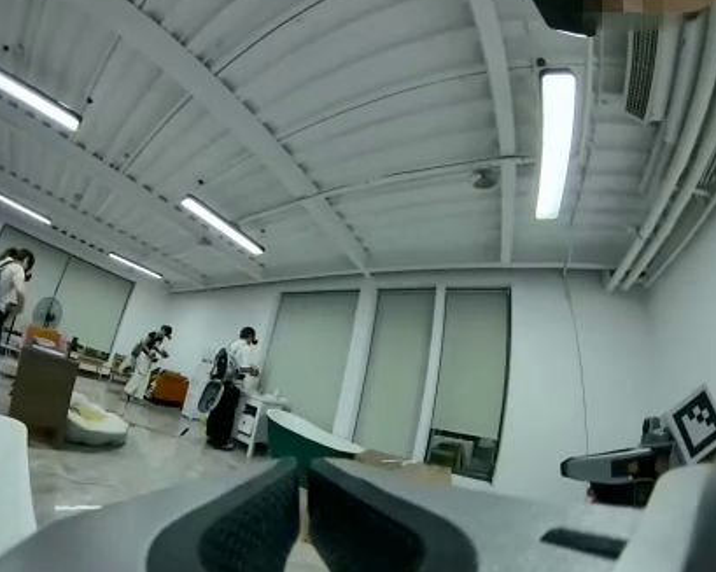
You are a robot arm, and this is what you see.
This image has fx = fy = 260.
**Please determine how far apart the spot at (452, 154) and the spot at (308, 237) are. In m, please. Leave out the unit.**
2.03

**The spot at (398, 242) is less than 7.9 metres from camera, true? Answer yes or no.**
Yes

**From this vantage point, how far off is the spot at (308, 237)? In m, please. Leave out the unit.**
3.50

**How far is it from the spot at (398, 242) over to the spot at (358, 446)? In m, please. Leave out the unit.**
2.51

